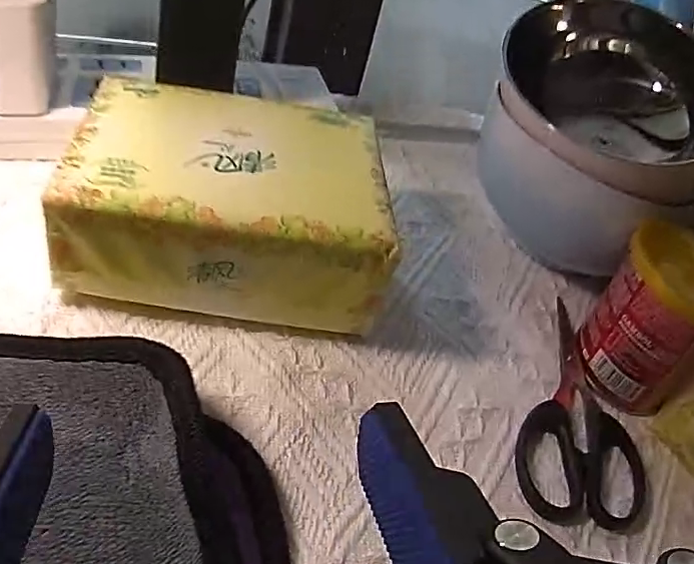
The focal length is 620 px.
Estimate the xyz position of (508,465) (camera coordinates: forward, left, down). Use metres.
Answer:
(0.215, -0.061, 0.066)

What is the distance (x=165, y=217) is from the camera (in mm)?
190

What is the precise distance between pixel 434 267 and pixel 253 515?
0.149 meters

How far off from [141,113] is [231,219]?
2.63 inches

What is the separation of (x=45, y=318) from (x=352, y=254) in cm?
11.2

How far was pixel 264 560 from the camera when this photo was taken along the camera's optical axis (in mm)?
162

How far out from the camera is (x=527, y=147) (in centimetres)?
26.0

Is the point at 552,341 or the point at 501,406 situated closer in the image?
the point at 501,406

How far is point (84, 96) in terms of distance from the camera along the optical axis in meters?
0.268

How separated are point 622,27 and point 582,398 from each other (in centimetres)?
18.4

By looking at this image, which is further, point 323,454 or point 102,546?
point 323,454

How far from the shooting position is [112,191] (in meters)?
0.187

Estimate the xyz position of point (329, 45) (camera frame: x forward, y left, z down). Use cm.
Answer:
(43.8, 0.8, -17.5)

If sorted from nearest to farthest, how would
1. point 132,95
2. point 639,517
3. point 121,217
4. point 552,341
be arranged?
point 121,217
point 639,517
point 132,95
point 552,341

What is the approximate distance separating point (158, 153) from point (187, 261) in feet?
0.133

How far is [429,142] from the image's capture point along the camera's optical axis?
0.362 metres

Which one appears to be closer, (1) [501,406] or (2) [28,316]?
(2) [28,316]

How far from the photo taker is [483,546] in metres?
0.080

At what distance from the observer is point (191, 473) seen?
16.4cm

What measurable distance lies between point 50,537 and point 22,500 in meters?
0.071

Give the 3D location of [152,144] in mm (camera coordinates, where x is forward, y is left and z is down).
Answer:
(209, 68, -49)

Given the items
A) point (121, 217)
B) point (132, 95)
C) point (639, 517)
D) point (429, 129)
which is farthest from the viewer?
point (429, 129)

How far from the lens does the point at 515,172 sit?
277 mm
